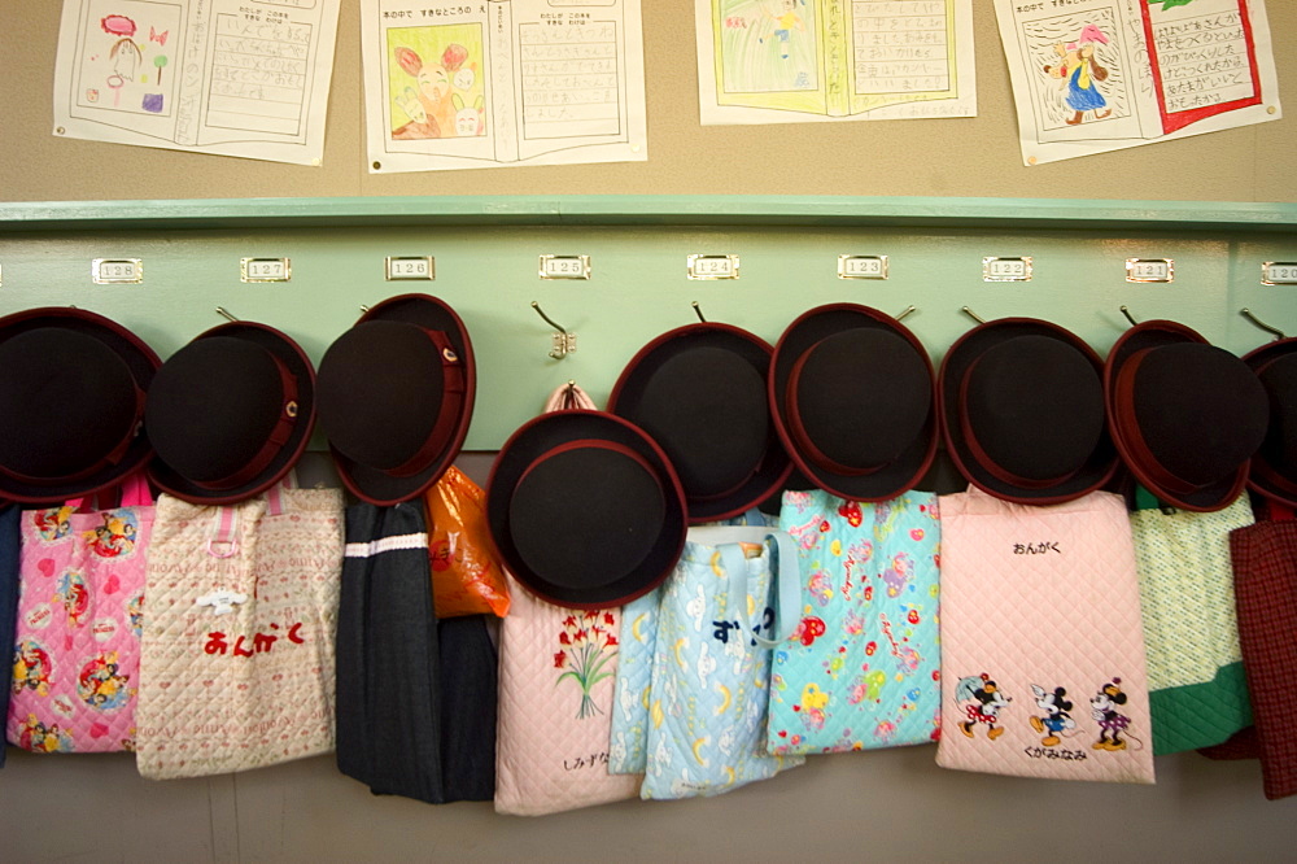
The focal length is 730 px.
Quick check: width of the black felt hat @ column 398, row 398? 27.4 centimetres
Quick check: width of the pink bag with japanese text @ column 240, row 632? 24.9 centimetres
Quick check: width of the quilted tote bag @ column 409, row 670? 21.0 centimetres
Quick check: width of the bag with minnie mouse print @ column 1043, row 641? 27.2 centimetres
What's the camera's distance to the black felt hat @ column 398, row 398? 92.6 centimetres
